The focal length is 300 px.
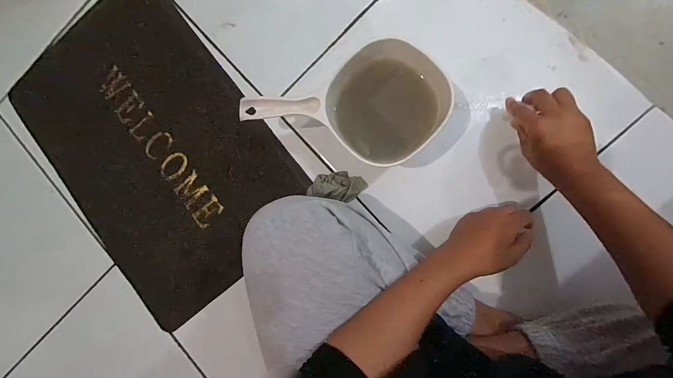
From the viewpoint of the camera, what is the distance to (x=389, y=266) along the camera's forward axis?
0.365m

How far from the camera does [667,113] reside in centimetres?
43.0

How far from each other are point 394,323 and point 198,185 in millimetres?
392

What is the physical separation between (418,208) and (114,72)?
586 millimetres

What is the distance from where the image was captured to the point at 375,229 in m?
0.374

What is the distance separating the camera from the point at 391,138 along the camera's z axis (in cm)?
40.0

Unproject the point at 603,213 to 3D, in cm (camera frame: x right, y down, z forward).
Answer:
(29.2, 2.7, 32.5)

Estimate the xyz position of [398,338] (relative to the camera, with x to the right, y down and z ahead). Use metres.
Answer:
(0.063, 0.152, 0.301)

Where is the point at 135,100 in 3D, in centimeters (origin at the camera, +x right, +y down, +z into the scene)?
(-36.7, -16.1, 53.7)

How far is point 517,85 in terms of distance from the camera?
442 mm

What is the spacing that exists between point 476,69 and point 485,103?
0.183 ft

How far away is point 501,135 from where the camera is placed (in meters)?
0.446

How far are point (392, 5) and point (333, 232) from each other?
14.98 inches

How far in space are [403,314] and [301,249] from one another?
0.128m

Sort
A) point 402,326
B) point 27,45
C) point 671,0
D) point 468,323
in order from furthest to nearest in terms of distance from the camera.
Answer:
point 27,45 → point 671,0 → point 468,323 → point 402,326

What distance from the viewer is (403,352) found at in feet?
0.983

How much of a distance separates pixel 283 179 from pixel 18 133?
53.6 centimetres

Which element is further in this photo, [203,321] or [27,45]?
[27,45]

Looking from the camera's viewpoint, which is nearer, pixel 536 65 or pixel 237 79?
pixel 536 65

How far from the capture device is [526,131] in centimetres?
37.1

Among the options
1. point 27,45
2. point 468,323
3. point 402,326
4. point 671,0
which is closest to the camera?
point 402,326

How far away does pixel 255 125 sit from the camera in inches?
19.75
